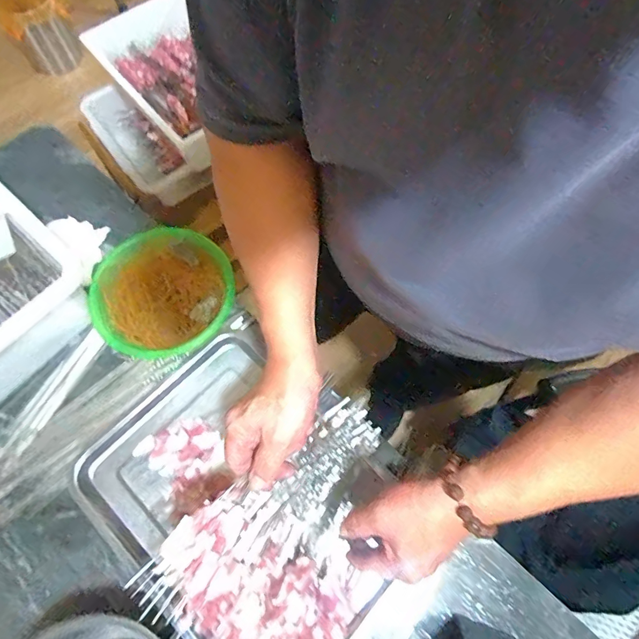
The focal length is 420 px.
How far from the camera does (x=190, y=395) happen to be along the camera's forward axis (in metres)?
0.54

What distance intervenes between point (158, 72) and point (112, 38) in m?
0.10

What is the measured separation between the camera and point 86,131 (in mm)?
804

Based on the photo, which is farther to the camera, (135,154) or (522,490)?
(135,154)

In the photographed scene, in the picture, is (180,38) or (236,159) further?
(180,38)

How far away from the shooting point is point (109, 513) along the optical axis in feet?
1.65

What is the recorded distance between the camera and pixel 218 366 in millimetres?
556

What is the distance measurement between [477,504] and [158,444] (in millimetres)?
380

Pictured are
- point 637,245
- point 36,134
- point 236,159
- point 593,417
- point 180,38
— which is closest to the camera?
point 637,245

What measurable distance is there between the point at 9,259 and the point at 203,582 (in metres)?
0.48

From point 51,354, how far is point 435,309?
20.14 inches

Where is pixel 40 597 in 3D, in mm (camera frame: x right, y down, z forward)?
(-317, 317, 474)

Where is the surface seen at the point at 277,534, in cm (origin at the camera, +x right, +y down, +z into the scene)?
(-4.7, 24.0, 46.5)

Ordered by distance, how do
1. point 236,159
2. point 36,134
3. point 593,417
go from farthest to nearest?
point 36,134 > point 236,159 > point 593,417

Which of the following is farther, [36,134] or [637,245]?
[36,134]

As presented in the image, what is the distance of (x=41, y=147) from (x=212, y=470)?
0.61 meters

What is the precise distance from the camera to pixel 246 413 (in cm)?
37.5

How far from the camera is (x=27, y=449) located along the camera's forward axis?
523 mm

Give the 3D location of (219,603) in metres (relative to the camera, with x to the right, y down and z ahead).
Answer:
(-0.102, 0.290, 0.426)

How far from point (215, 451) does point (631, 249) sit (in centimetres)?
46.1

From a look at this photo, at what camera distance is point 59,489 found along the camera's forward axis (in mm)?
510

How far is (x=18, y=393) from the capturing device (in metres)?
0.55

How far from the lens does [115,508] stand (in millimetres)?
503
